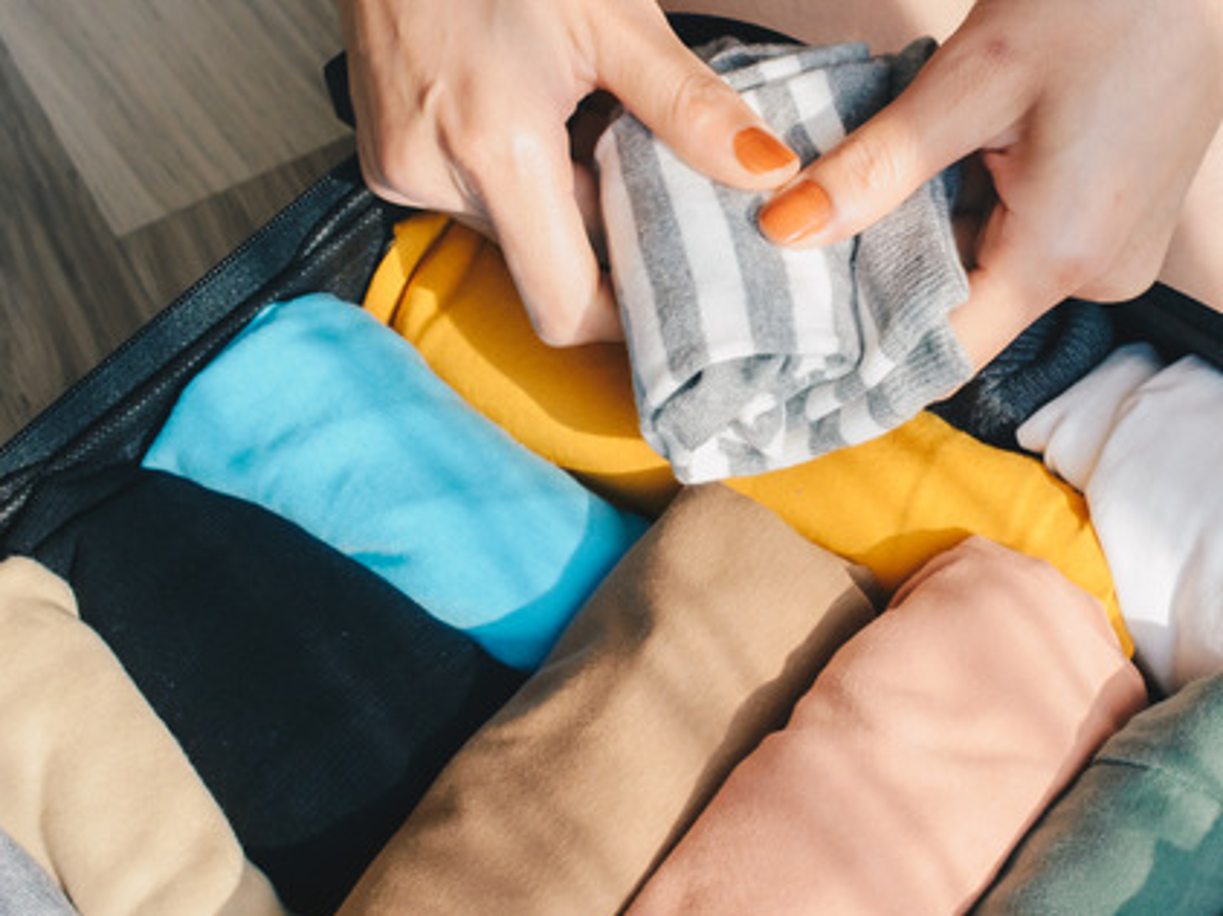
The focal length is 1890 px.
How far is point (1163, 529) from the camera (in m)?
0.548
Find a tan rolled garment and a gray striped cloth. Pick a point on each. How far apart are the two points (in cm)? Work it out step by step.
Tan rolled garment: pixel (88, 798), depth ~ 50.0 cm
Gray striped cloth: pixel (769, 302), depth ~ 49.0 cm
Gap in the image plane ~ 22.3 cm
Depth gap = 50.0 - 49.0 = 1.0 cm
Distance = sqrt(gap in the image plane**2 + depth gap**2) = sqrt(22.3**2 + 1.0**2) = 22.3 cm
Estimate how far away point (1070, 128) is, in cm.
51.3
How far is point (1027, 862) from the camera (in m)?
0.495
